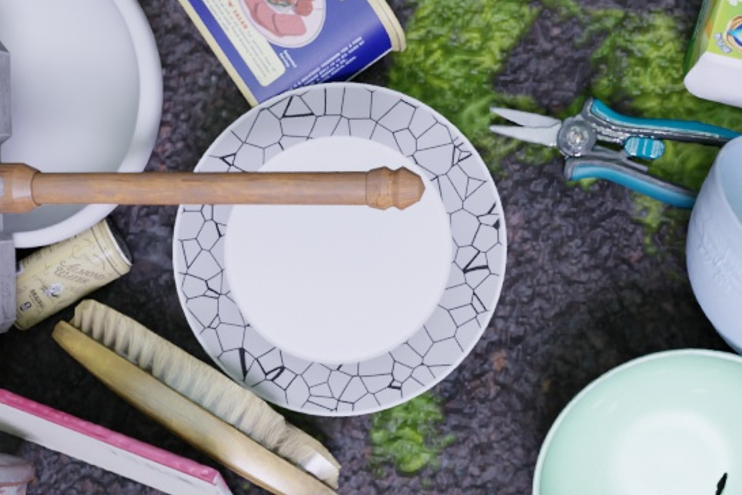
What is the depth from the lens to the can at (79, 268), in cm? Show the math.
Edge pixels: (14, 323), (131, 260)
Actual span across the line of sight ≈ 8.0 cm
Apparent span = √((131 - 14)² + (323 - 260)²) = 133 px
Focal length ≈ 1250 px
Depth = focal length × actual span / apparent span = 1250 × 8.0 / 133 = 75.2 cm
